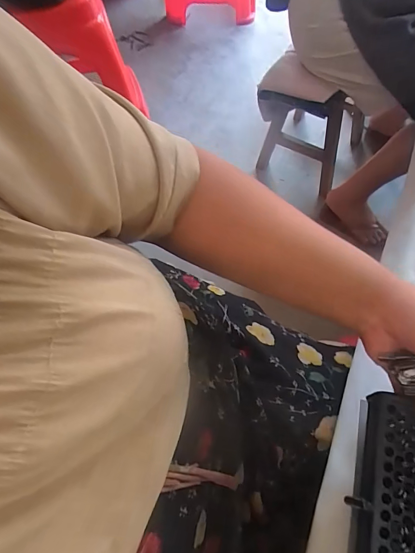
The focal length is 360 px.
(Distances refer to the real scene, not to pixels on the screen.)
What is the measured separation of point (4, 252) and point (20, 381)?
64 millimetres

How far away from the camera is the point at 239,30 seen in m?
1.488

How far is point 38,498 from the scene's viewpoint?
21.2 cm

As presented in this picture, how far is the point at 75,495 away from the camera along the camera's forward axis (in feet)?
0.744

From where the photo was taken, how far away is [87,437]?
0.211 meters

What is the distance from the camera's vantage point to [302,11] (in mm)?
774

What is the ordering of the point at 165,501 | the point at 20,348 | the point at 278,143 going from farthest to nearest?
the point at 278,143 → the point at 165,501 → the point at 20,348

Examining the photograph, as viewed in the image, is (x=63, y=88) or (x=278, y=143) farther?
(x=278, y=143)

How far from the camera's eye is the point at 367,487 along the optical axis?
290 millimetres

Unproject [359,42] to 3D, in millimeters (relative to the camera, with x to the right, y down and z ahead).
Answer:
(339, -520, 759)

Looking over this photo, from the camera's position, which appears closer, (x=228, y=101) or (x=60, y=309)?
(x=60, y=309)

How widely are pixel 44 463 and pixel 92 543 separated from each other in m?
0.078

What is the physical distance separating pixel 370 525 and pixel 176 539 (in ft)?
0.508

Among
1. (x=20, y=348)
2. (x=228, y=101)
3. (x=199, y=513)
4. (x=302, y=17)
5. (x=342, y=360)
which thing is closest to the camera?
(x=20, y=348)

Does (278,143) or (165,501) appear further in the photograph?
(278,143)

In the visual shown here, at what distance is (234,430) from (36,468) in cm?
20.9

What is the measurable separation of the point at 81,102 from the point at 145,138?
0.067 m

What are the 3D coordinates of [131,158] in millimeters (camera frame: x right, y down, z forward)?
(-53, -86, 269)

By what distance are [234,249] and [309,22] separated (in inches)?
28.57

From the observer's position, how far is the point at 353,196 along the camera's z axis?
100.1cm

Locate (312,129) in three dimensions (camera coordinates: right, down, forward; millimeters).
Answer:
(375, -518, 1222)

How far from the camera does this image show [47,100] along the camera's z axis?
0.669 feet

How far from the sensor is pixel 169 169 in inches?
11.54
